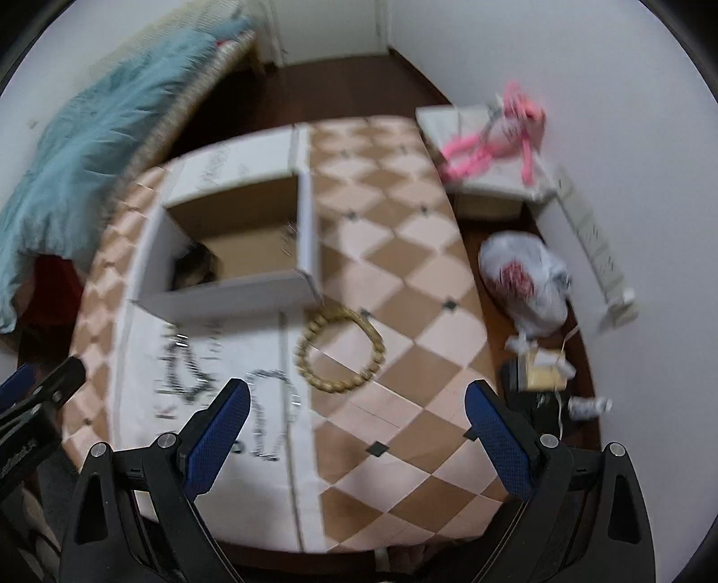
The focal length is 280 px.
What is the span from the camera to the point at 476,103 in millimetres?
835

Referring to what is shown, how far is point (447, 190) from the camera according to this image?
667 mm

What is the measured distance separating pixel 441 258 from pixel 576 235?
0.583 meters

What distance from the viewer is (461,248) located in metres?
0.281

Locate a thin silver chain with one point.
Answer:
(269, 413)

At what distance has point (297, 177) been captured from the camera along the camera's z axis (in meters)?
0.248

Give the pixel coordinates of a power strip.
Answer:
(596, 251)

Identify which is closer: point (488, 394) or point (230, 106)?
point (488, 394)

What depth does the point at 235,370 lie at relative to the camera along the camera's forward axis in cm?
24.1

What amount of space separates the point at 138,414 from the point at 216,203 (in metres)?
0.255

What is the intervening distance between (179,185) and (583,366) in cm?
101.0

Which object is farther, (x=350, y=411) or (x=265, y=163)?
(x=265, y=163)

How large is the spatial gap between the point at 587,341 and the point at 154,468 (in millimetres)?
851

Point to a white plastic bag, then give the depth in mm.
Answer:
[525,286], 545 mm

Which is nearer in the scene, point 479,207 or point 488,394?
point 488,394

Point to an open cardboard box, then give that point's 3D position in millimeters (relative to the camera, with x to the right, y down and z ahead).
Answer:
(234, 297), at (-103, -7, 217)

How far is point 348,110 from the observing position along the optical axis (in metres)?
1.161

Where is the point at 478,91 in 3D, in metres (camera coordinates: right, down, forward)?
(0.484, -0.853, 0.780)

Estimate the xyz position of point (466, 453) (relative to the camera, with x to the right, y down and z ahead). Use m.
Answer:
(0.095, 0.128, 0.201)

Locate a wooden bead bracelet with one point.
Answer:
[341,354]

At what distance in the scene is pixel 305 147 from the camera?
1.193 feet

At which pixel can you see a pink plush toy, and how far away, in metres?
(502, 135), 0.610 metres

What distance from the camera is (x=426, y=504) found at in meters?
0.186
